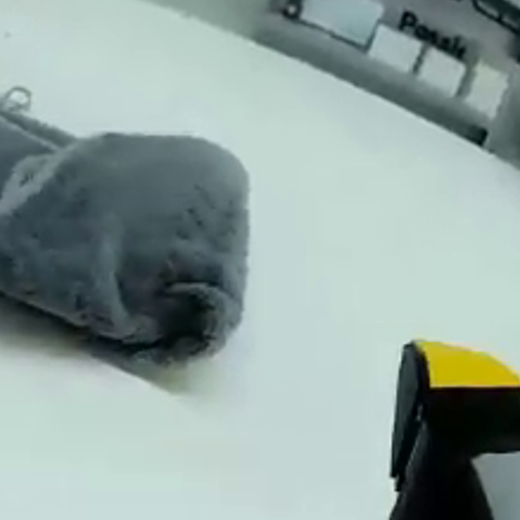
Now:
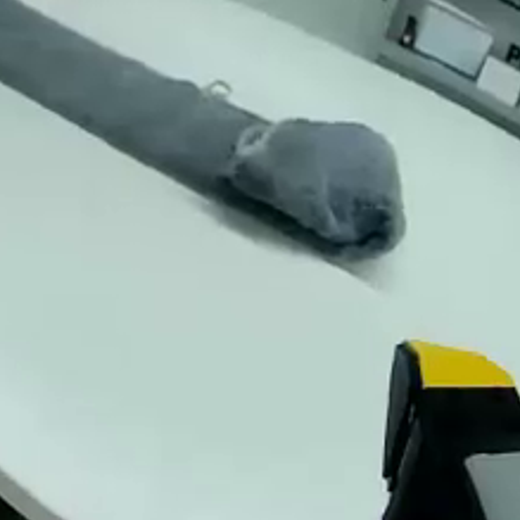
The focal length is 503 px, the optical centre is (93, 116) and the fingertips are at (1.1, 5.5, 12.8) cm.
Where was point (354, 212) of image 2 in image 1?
[159, 294]
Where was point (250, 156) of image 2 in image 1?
out of view
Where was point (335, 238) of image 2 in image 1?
[126, 339]
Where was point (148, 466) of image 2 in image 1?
out of view
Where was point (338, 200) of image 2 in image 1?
[133, 276]
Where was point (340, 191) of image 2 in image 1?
[140, 259]
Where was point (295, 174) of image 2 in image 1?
[54, 247]
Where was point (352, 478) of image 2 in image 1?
out of view
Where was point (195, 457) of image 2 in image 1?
out of view
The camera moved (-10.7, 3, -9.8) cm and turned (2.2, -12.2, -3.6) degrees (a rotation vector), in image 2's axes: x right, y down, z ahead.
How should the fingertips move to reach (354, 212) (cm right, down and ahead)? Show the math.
In image 1: (159, 294)
Lens distortion: noticeable, but triangulation still works here
Without the rotation = (159, 294) rotated by (-2.2, 12.2, 3.6) degrees = (262, 333)
Shift in y = 333 - 212 = 121 px
Pixels from centre = 333 - 116 = 217 px
Depth = (focal length × move down - pixels from centre × move ahead) / shift = (503 × 3 - 217 × (-9.8)) / 121 = (1509 - (-2126.6)) / 121 = 3635.6 / 121 = 30.0 cm
Right of the camera ≈ 17.5 cm
Down from the camera ≈ 6.5 cm
Offset = (right, down, depth) - fingertips = (17.5, 6.5, 30.0) - (1.1, 5.5, 12.8) = (16.4, 1.0, 17.2) cm
Would the fingertips close on that exact spot? no
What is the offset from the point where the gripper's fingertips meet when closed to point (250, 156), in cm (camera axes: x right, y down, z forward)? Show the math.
In image 1: out of view, so can't triangulate
Depth ≈ 31.8 cm
Right of the camera ≈ 10.3 cm
Down from the camera ≈ 2.6 cm
Offset = (right, down, depth) - fingertips = (10.3, 2.6, 31.8) - (1.1, 5.5, 12.8) = (9.2, -2.9, 19.0) cm
Would the fingertips close on that exact spot? no
